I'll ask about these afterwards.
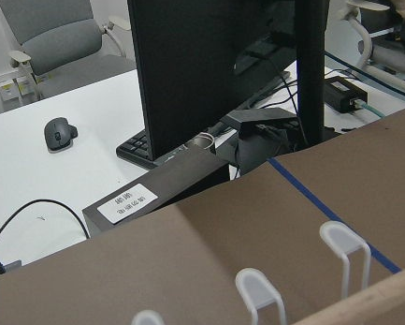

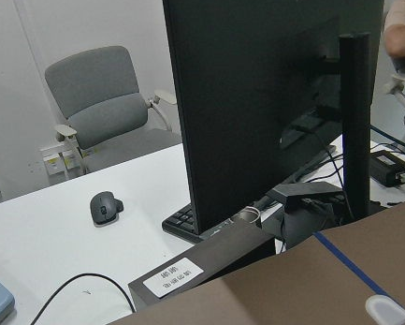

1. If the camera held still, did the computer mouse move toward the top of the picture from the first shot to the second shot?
no
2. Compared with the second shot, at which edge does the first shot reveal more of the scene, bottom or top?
bottom
